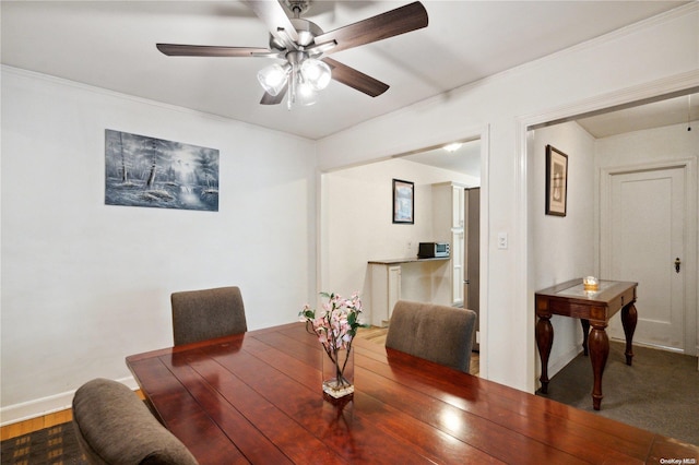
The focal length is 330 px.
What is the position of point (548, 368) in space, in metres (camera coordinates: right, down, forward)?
(1.80, 1.23, 3.00)

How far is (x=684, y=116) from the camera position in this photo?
3400 mm

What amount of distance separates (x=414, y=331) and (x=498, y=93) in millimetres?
1856

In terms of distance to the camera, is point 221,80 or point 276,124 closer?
point 221,80

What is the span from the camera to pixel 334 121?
135 inches

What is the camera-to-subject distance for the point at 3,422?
2.25m

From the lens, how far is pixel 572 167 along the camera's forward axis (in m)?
3.55

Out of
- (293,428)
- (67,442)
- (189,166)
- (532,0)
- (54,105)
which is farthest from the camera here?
(189,166)

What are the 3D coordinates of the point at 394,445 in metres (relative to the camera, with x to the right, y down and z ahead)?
(0.12, 0.57, 0.88)

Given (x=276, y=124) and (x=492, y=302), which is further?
(x=276, y=124)

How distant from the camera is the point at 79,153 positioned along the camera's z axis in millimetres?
2557

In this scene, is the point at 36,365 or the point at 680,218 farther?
the point at 680,218

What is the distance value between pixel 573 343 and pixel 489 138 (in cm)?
256

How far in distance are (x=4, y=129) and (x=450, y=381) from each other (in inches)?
127

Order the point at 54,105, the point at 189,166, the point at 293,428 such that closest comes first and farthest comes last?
the point at 293,428, the point at 54,105, the point at 189,166

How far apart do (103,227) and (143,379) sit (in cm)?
186

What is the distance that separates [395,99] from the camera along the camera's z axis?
2.89 metres

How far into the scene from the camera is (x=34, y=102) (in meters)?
2.39

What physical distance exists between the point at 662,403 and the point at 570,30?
2793 millimetres

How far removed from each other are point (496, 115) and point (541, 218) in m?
1.05

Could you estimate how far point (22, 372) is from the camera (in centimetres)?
233

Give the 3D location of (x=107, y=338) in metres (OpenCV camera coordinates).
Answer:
(-1.94, 0.86, 2.67)

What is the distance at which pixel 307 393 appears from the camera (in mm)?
1194
